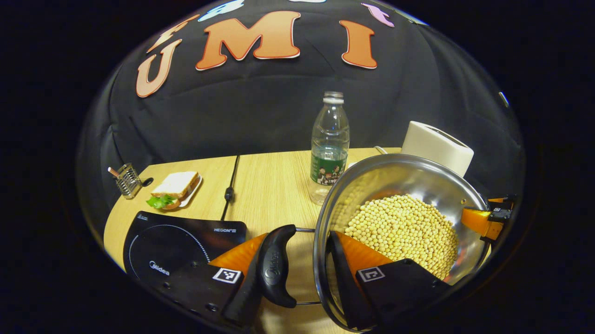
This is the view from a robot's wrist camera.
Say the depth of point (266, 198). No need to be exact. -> About 31 cm
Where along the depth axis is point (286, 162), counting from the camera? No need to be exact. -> About 45 cm
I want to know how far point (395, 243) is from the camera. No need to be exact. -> About 14 cm
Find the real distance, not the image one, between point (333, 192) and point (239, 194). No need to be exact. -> About 25 cm
